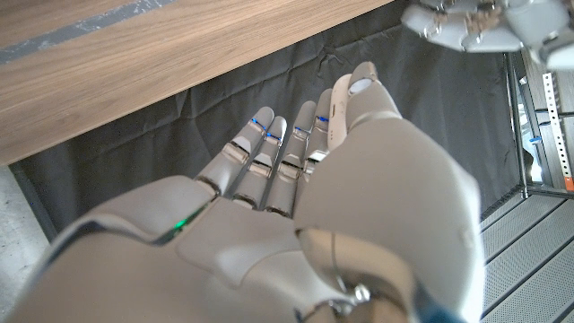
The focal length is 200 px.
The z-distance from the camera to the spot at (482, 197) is 81.5 cm.
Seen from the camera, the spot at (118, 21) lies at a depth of 23.0 cm.
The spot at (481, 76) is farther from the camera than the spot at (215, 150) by 24.1 cm.
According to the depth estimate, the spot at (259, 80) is 51.8 cm from the camera.
